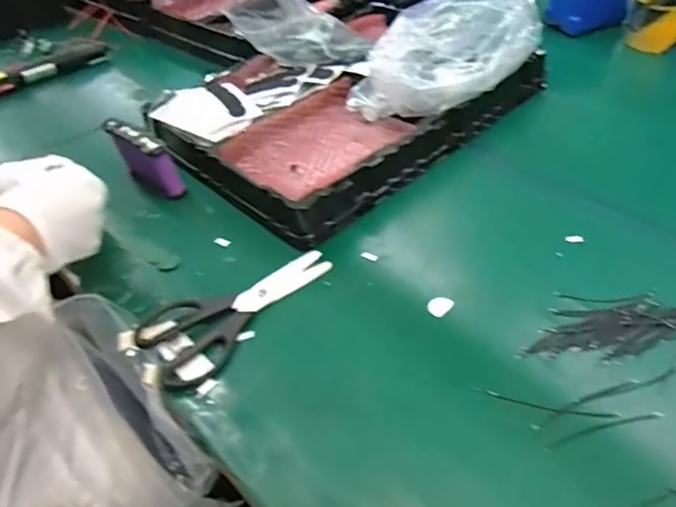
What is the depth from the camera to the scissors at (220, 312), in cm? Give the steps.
Opposite edges: (160, 371), (330, 262)
Real span across the line of sight ≈ 19.5 cm
Span in the image = √((330 - 160)² + (371 - 262)²) = 202 px
Focal length ≈ 540 px
Distance from the camera = focal length · real span / span in the image = 540 · 19.5 / 202 = 52.1 cm
